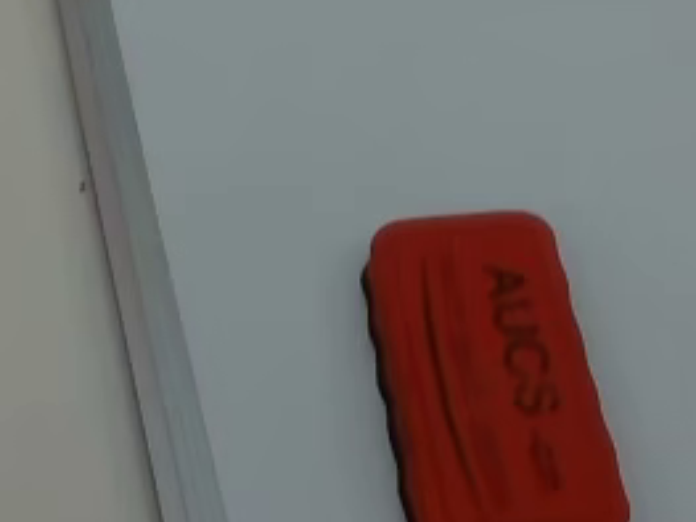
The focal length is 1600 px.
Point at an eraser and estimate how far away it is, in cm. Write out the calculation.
Position in the image: (498, 393)
Endpoints: (388, 415), (590, 376)
Size in the image = √((590 - 388)² + (415 - 376)²) = 206 px
Real size ≈ 5.7 cm
Depth = focal length × real size / size in the image = 1600 × 5.7 / 206 = 44.3 cm
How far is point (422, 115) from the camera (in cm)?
53.5
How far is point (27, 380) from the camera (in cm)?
46.4
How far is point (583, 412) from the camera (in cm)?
44.3
